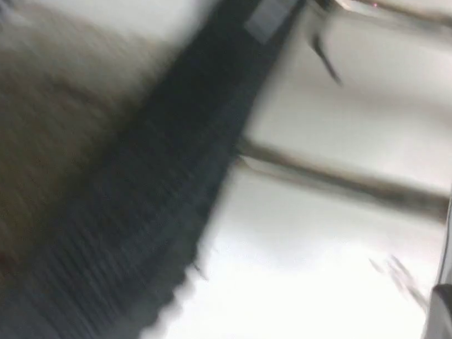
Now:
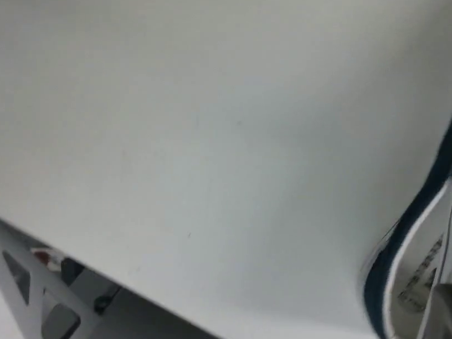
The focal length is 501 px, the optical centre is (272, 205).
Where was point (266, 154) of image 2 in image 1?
out of view
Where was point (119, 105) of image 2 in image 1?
out of view
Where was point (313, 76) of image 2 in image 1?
out of view
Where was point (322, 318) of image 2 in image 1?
out of view
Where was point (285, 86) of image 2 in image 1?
out of view
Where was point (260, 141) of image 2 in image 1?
out of view
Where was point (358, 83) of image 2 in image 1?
out of view
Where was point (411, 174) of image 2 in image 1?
out of view
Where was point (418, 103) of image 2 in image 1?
out of view
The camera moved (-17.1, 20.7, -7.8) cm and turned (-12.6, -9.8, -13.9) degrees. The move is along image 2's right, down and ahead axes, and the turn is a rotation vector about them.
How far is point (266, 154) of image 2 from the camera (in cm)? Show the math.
Same point in image 1: out of view, so can't triangulate
Depth ~ 34.7 cm
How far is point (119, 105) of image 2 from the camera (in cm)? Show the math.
Same point in image 1: out of view, so can't triangulate
Depth ~ 35.8 cm
